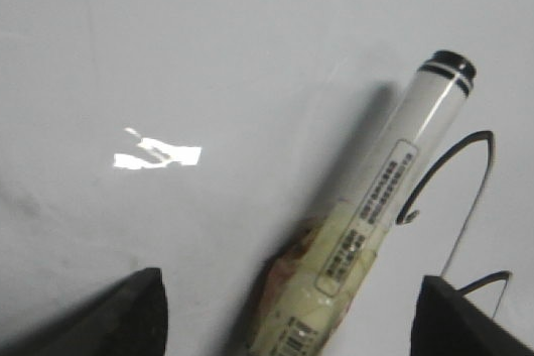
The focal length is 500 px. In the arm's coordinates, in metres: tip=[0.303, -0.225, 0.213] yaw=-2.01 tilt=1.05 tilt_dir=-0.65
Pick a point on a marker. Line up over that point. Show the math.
Marker: pixel (383, 197)
Where the gripper would land: (287, 311)
Gap right in the picture ~ 0.016 m
Gap up in the picture ~ 0.024 m
Picture right, in the arm's axes = (cos(yaw), sin(yaw)) = (cos(-2.01), sin(-2.01)) = (-0.425, -0.905)
Picture up, in the arm's axes = (-sin(yaw), cos(yaw)) = (0.905, -0.425)
Move = gap right * picture right + gap up * picture up = 0.016 * (-0.425, -0.905) + 0.024 * (0.905, -0.425) = (0.015, -0.025) m
Target = tip + move = (0.303, -0.225) + (0.015, -0.025) = (0.318, -0.250) m
Distance to move = sqrt(0.015**2 + (-0.025)**2) = 0.029 m
Lined up before the move (within 0.02 m)? 0.029 >= 0.02, so no
